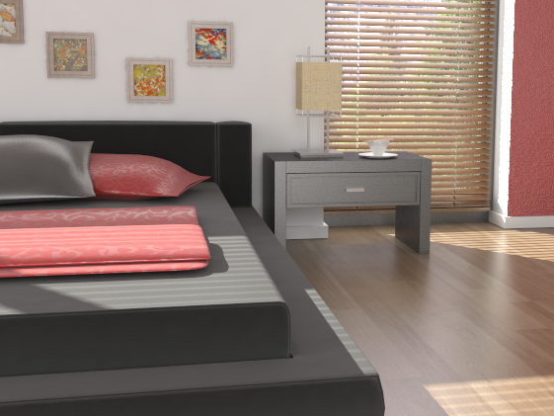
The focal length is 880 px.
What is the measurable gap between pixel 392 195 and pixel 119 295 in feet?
6.75

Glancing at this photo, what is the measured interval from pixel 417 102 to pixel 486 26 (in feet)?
1.77

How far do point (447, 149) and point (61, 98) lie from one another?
77.2 inches

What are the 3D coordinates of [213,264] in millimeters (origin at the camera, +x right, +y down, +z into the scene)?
(-160, 144, 2279)

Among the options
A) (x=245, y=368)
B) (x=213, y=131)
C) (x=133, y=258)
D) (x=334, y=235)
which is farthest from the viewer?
(x=334, y=235)

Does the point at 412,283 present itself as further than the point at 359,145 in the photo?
No

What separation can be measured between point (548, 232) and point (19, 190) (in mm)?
2579

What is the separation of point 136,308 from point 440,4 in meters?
3.10

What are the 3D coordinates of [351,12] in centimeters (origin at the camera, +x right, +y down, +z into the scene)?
(38, -100, 446)

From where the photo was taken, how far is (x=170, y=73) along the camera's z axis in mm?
4039

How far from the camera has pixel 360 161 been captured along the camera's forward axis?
3782 millimetres

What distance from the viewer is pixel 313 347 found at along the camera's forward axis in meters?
1.98

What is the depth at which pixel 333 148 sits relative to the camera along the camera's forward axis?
4.48 m

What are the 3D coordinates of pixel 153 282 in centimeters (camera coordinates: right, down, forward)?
(-29, 17, 210)

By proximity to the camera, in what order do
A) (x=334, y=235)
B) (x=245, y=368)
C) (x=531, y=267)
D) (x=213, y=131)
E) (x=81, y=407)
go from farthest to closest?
(x=334, y=235) > (x=213, y=131) > (x=531, y=267) > (x=245, y=368) > (x=81, y=407)

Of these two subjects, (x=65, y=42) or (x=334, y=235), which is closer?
(x=65, y=42)

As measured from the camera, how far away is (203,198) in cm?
345

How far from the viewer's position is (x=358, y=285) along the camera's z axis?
3.33 metres

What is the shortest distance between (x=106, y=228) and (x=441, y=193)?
2.50 metres

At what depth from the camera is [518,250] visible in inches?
155

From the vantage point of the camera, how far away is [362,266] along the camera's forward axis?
364cm

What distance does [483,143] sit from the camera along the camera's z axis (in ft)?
15.1

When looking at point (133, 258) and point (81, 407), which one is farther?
point (133, 258)
